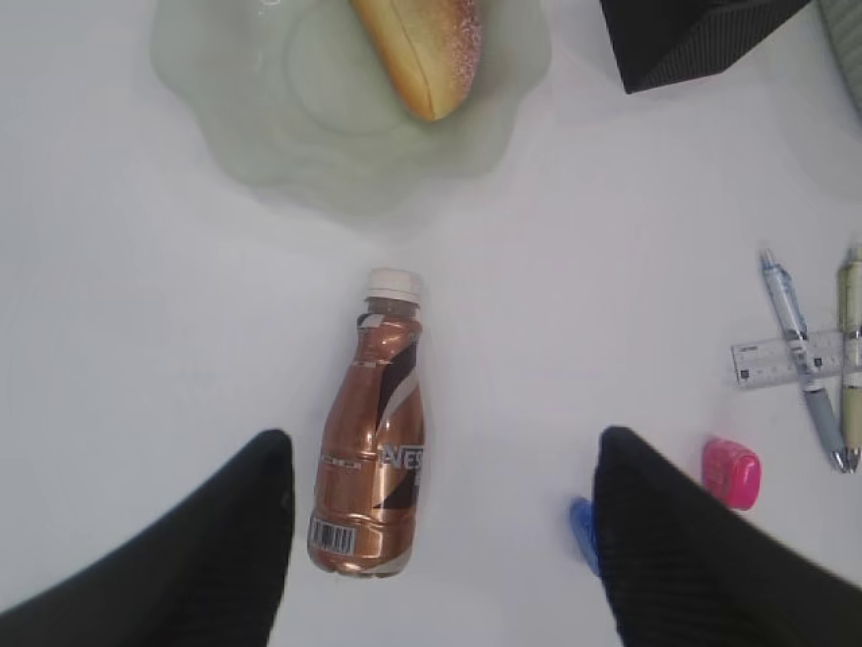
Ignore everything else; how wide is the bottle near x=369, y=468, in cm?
Approximately 5.2cm
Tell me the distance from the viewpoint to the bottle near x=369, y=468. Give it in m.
Approximately 0.346m
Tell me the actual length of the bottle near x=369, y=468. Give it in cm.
Approximately 16.1cm
